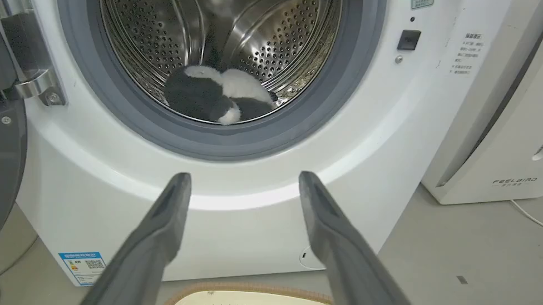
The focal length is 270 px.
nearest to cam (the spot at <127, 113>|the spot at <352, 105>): The spot at <127, 113>.
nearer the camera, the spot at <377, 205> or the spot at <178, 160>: The spot at <178, 160>.
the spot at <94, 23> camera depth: 276 millimetres.
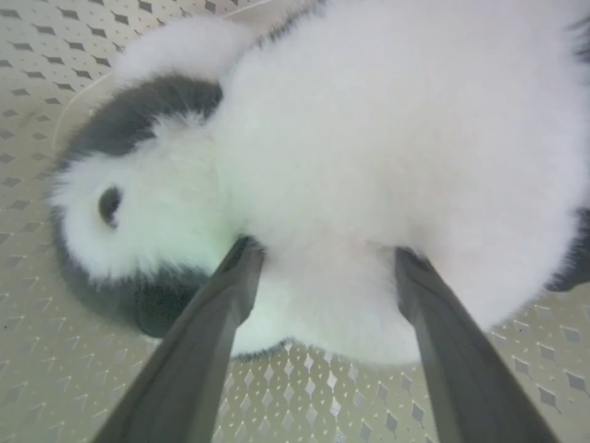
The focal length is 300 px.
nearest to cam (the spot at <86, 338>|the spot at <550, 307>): The spot at <550, 307>.
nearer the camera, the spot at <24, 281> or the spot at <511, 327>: The spot at <511, 327>.
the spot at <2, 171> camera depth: 161 millimetres.
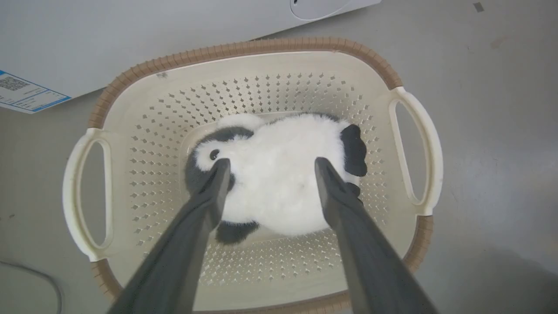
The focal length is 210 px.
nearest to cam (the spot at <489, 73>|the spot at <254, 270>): The spot at <254, 270>.
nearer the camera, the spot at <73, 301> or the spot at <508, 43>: The spot at <73, 301>.
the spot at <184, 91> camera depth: 245 millimetres.
